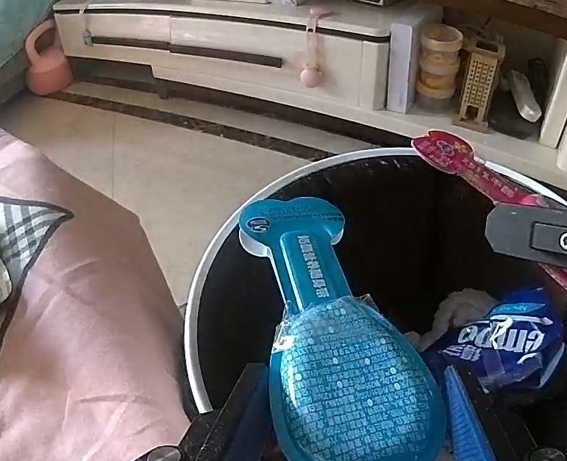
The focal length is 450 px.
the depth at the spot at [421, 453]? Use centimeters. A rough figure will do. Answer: ~10 cm
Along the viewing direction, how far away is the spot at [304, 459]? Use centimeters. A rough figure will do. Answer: ~10 cm
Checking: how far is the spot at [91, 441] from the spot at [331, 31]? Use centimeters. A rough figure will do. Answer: ~92 cm
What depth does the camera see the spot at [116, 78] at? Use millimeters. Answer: ~1386 mm
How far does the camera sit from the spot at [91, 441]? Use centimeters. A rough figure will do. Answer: ~16 cm
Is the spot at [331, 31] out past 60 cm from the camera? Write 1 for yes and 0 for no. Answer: 1
